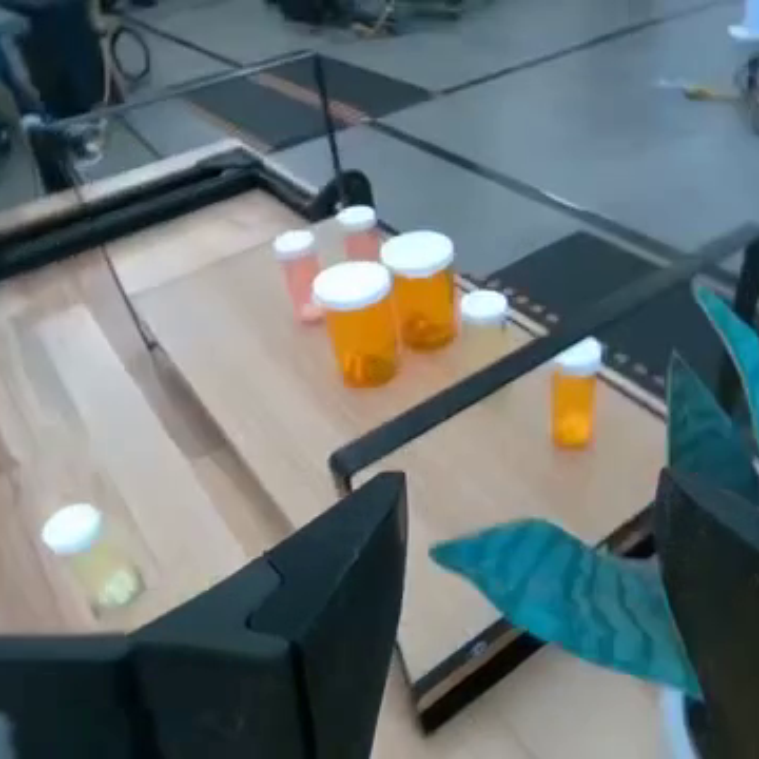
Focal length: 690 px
Going from the bottom of the image toward the top, which do you get to later: the orange medicine bottle at (x=351, y=287) or the small pale bottle at (x=108, y=576)? The orange medicine bottle.
Once the picture is rotated 180 degrees, which would have the smaller top-origin y pixel value, the small pale bottle at (x=108, y=576) or the orange medicine bottle at (x=351, y=287)? The small pale bottle.
With x set to the white cap at (x=416, y=251)'s center column, would img[:, x:] contain the small pale bottle at (x=108, y=576)'s center? No.
A vertical partition drawn in the image halfway between the small pale bottle at (x=108, y=576) and the white cap at (x=416, y=251) splits the picture in two. Which part holds the small pale bottle at (x=108, y=576): left or right? Left.
